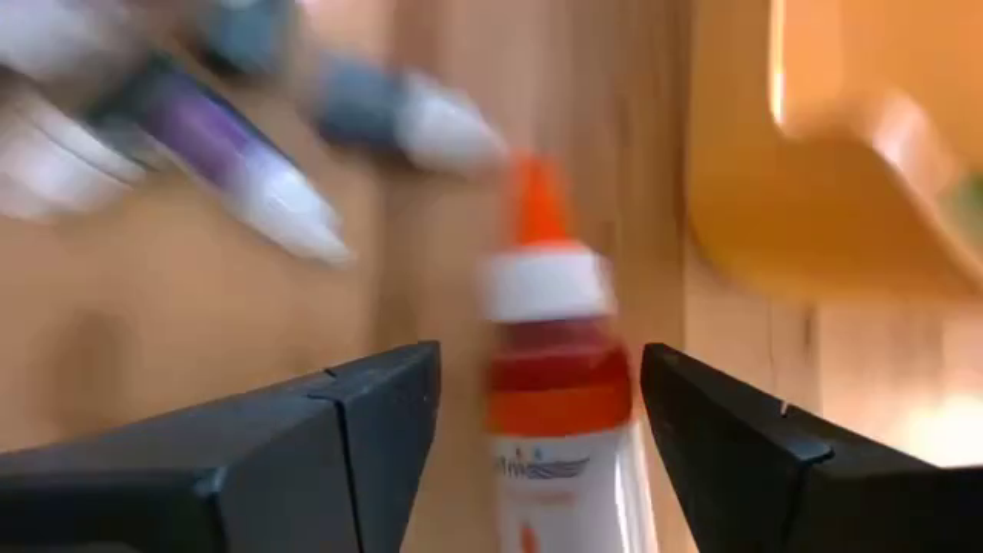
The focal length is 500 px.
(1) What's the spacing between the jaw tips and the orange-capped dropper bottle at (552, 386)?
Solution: 1.3 centimeters from the fingertips.
